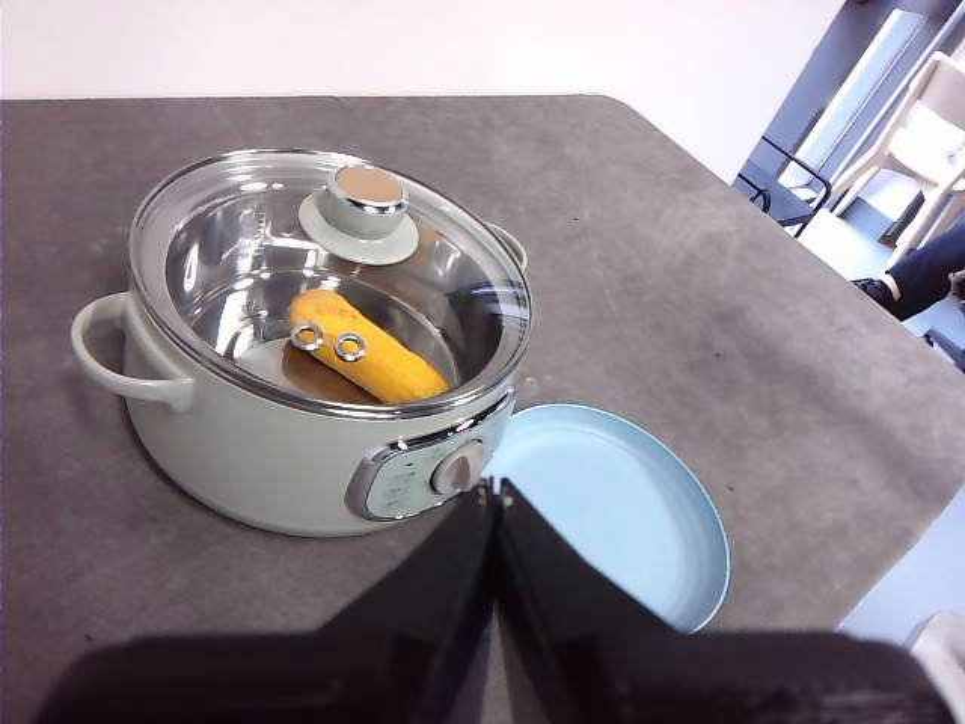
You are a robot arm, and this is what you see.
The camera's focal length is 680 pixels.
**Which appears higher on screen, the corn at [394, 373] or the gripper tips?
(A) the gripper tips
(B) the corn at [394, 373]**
B

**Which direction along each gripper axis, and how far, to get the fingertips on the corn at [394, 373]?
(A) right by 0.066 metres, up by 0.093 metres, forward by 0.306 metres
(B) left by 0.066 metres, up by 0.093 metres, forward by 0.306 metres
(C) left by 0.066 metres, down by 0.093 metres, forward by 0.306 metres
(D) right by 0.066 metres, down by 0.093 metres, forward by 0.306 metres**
C

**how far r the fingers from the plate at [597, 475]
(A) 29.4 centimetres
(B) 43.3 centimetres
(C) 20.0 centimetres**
B

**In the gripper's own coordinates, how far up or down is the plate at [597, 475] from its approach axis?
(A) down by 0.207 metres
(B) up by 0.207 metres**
A

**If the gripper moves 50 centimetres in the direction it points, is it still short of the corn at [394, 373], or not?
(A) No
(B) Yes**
A

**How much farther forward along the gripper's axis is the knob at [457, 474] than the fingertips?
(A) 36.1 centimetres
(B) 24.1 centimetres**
B

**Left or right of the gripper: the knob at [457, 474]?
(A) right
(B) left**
B

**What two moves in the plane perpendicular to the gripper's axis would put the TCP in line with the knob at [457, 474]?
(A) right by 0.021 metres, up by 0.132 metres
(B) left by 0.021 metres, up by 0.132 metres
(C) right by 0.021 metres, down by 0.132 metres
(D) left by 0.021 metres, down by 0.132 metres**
D

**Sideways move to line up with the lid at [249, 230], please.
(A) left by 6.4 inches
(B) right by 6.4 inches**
A

